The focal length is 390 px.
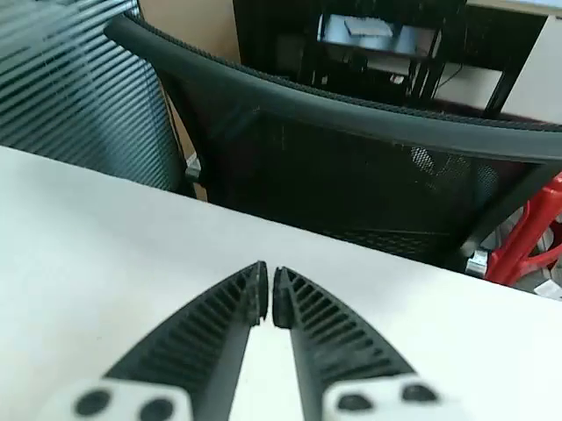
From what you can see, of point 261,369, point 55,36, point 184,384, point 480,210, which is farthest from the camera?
point 55,36

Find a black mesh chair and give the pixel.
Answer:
(351, 175)

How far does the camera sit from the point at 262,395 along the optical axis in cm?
34.1

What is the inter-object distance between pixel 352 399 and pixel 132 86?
122.4 cm

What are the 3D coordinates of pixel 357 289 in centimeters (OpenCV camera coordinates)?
(7.2, 8.5, 42.3)

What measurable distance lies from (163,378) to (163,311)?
12.91 inches

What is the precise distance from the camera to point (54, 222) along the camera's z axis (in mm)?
463

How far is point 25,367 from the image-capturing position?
343 millimetres

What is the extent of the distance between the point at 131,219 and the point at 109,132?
734mm

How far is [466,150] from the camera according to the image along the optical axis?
32.5 cm

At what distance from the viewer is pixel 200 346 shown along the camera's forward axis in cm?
9.4

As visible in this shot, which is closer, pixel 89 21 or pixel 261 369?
pixel 261 369

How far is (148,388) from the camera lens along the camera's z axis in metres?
0.077

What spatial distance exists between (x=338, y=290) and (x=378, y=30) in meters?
1.227

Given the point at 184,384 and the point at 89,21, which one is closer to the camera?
the point at 184,384

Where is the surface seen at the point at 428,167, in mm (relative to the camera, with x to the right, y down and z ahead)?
(152, -47, 436)

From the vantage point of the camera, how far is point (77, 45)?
3.034 ft

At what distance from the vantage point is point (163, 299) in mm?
400
